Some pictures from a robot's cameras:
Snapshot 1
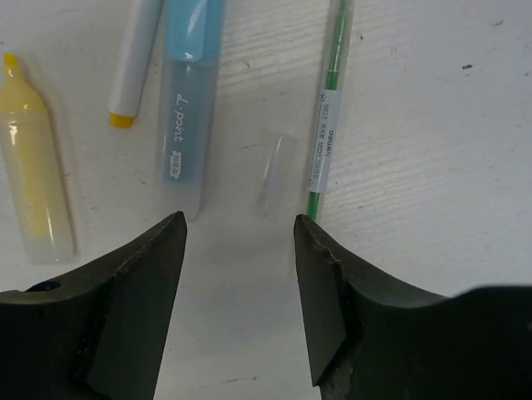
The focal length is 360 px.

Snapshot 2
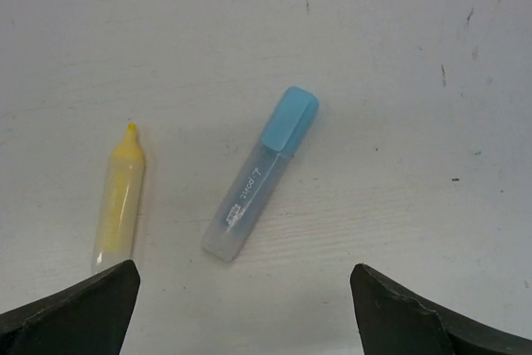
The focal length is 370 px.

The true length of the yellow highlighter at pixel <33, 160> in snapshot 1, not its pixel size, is 4.2 inches.
